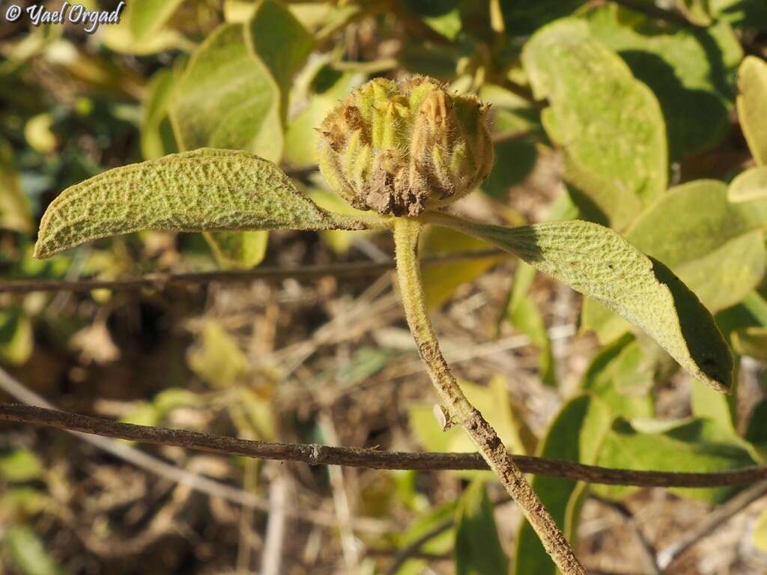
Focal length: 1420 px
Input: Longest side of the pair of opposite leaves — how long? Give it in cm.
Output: 11.3
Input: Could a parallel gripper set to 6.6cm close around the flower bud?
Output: yes
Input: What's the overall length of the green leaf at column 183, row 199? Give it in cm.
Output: 5.4
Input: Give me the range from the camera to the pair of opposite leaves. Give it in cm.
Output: 25.4
